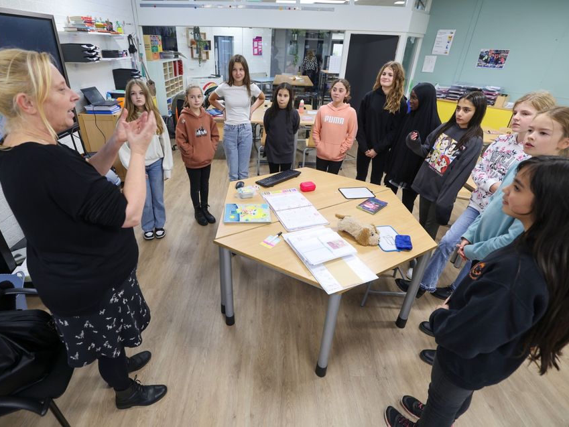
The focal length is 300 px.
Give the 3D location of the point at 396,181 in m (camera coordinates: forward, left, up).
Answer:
(2.90, -1.05, 0.30)

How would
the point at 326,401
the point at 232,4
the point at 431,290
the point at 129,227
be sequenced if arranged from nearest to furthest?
the point at 129,227 → the point at 326,401 → the point at 431,290 → the point at 232,4

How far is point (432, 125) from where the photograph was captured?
9.05 feet

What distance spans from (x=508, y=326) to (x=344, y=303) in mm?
1475

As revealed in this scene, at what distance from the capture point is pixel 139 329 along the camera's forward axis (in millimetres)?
1340

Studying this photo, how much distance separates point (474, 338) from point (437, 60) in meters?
5.91

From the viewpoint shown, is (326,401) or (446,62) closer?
(326,401)

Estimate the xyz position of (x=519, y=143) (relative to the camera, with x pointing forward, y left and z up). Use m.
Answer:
(1.97, -1.46, 0.44)

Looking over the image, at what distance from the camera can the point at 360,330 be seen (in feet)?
6.98

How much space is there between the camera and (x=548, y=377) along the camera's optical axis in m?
1.95

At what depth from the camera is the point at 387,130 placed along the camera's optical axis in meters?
3.11

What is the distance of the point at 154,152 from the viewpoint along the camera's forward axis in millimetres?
2522

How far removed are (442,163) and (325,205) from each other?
0.94 metres

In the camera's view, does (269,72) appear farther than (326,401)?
Yes

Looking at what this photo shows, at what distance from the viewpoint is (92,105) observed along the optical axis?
3437mm

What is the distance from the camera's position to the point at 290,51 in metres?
7.24

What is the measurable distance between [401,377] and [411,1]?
17.6 ft

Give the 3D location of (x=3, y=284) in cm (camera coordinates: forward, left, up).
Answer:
(140, 144, -36)

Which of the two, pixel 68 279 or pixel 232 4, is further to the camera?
pixel 232 4

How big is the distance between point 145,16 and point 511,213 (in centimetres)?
580

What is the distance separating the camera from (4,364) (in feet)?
3.25

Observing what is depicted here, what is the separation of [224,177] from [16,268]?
2.63 m

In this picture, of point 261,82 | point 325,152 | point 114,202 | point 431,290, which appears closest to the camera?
point 114,202
